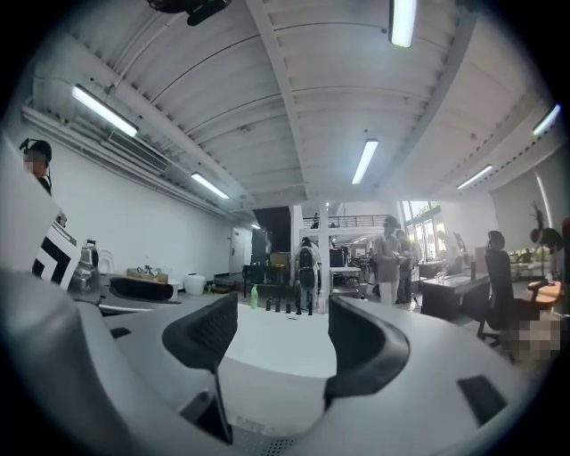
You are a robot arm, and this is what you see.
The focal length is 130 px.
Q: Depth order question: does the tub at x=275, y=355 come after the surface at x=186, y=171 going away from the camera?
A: no
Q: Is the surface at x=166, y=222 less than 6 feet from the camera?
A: no
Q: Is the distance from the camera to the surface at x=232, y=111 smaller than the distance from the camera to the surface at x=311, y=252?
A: yes
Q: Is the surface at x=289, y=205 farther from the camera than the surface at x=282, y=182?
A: yes
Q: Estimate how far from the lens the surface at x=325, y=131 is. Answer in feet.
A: Somewhere near 5.5 feet.
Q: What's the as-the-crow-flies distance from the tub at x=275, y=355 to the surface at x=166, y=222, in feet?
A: Estimated: 11.9 feet.
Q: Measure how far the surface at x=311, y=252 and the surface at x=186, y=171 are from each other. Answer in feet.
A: The distance is about 9.8 feet.
